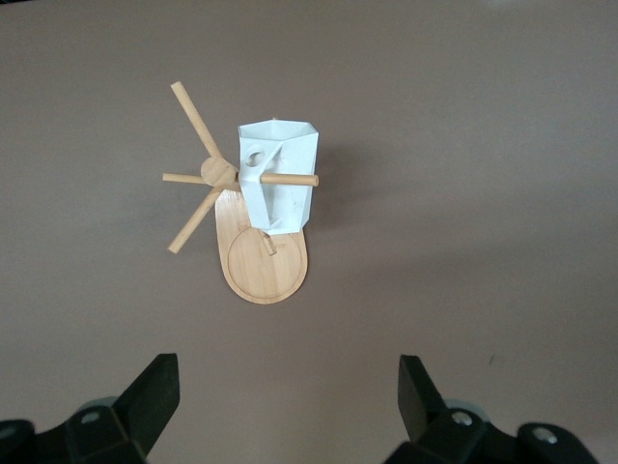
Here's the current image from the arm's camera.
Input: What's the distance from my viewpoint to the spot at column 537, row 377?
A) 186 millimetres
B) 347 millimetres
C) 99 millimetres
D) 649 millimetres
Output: D
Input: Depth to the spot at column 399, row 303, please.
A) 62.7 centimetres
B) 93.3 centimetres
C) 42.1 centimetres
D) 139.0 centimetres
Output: A
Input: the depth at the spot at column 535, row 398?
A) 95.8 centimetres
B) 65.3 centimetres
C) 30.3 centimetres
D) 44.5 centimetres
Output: B
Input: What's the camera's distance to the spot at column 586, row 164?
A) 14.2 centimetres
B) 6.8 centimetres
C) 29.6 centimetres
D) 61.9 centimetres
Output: D
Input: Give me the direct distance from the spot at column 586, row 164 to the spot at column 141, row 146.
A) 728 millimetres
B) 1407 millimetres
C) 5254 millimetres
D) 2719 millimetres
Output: A
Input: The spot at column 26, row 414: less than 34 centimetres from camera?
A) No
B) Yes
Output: A
